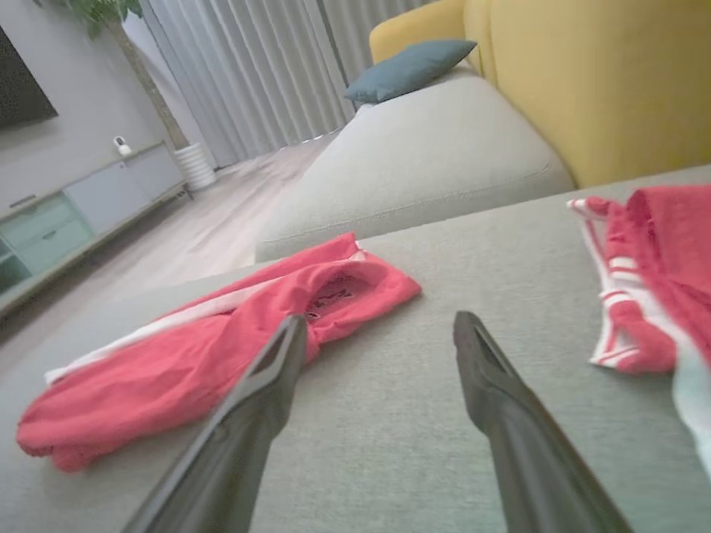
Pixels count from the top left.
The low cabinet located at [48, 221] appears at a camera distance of 2.055 m.
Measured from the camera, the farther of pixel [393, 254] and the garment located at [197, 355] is pixel [393, 254].
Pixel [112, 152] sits 2.872 m from the camera.
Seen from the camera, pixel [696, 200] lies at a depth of 0.170 m.
